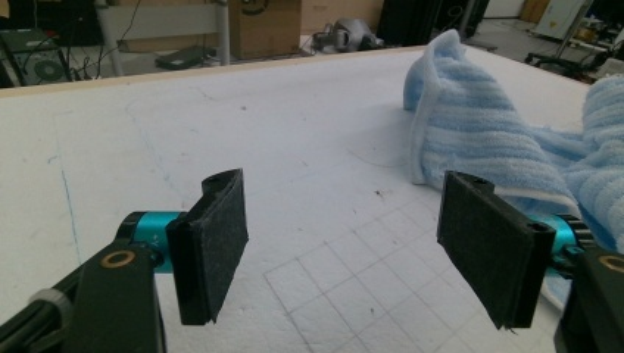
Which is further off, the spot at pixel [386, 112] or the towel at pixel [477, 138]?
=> the spot at pixel [386, 112]
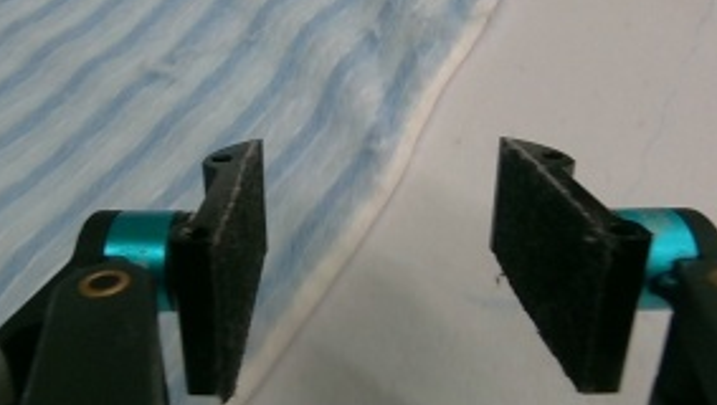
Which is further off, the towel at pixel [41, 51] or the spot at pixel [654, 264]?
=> the towel at pixel [41, 51]
